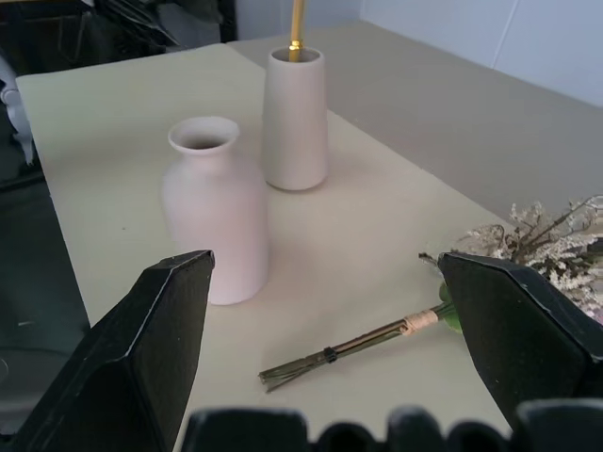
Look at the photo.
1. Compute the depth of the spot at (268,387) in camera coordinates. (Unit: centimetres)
26.0
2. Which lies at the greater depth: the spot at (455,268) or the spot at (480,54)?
spot at (480,54)
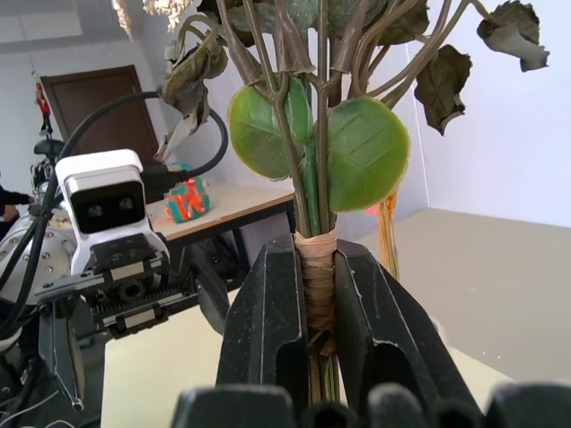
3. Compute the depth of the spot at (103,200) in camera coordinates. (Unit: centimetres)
21.3
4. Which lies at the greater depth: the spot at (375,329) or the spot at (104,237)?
spot at (104,237)
